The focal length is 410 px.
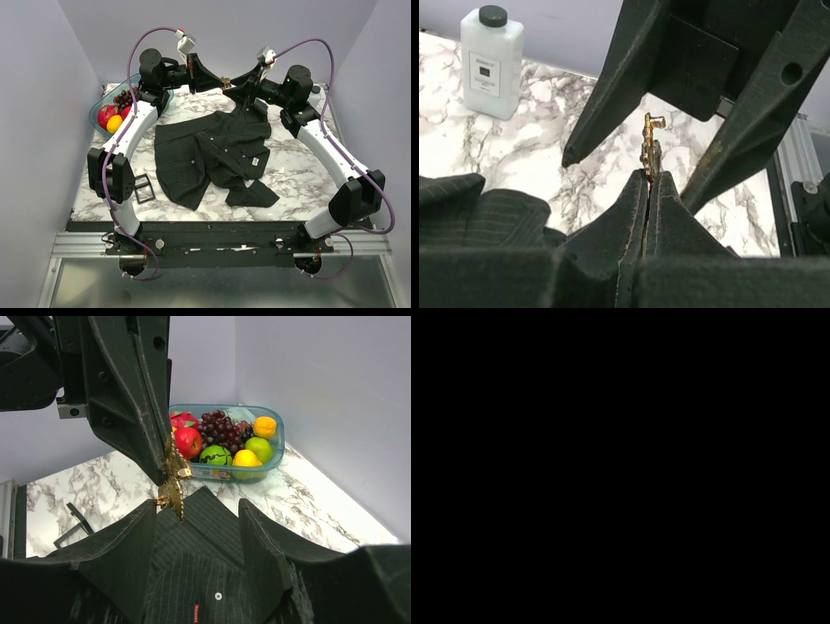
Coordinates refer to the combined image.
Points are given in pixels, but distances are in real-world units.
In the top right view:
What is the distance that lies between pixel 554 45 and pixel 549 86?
0.11m

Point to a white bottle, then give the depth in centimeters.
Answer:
(491, 63), 59.1 centimeters

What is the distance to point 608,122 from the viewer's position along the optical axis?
198 mm

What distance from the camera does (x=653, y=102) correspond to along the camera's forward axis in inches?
31.29

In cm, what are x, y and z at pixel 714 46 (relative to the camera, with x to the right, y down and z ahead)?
(4.5, -5.4, 19.8)

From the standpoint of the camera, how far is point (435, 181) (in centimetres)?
50.8

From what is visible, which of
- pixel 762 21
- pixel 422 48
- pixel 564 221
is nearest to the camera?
pixel 762 21

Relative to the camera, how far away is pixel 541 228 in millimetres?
531

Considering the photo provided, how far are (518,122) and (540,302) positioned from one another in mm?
670

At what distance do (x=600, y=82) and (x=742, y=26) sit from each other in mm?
72

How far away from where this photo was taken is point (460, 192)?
1.639 feet

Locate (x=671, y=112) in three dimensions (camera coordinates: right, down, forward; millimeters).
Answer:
(92, -83, 790)

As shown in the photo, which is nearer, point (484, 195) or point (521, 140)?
point (484, 195)

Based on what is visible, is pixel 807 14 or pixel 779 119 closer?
pixel 807 14

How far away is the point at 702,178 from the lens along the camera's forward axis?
0.16 m

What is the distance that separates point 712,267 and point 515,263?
0.053 feet

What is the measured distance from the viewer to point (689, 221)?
0.10m

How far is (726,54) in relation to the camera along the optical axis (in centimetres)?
19.7

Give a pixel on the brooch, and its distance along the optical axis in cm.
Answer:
(650, 146), 15.1 cm
